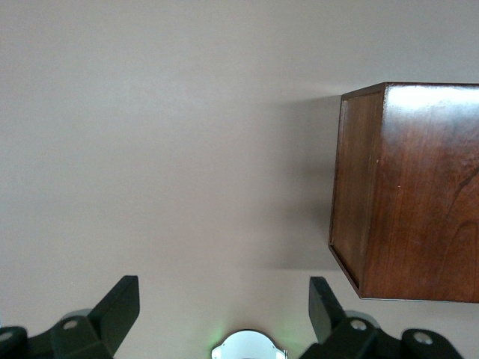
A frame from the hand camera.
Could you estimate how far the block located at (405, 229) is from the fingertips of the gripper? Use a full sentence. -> Measured at the fingertips, my distance to the block located at (405, 229) is 38.9 cm.
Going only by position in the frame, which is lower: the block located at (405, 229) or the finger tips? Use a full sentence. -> In the frame, the finger tips appear lower than the block located at (405, 229).
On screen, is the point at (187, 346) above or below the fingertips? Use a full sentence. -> The point at (187, 346) appears below the fingertips in the picture.
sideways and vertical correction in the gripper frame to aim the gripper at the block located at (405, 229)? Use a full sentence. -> The sideways and vertical offset from the gripper's axis to the block located at (405, 229) is 26.4 cm right and 3.6 cm down.
